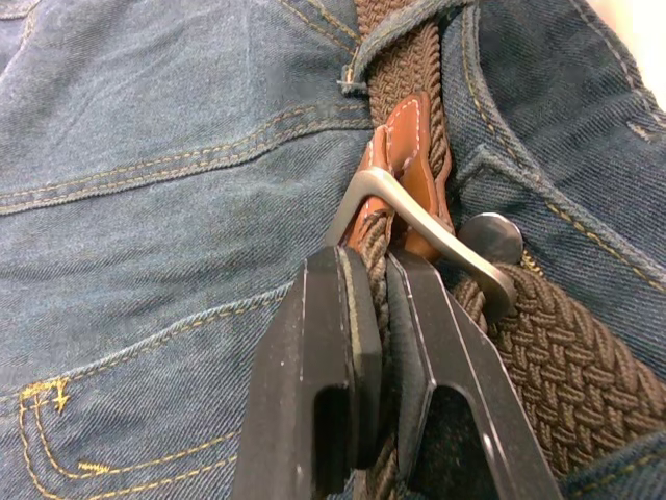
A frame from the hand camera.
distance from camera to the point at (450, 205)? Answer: 10.2 centimeters
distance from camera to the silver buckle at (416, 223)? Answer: 8.5 centimeters
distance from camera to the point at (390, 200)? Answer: 8.7 centimeters
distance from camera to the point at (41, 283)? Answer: 12.7 centimeters
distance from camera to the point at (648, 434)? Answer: 6.7 centimeters
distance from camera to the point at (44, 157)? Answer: 15.1 centimeters
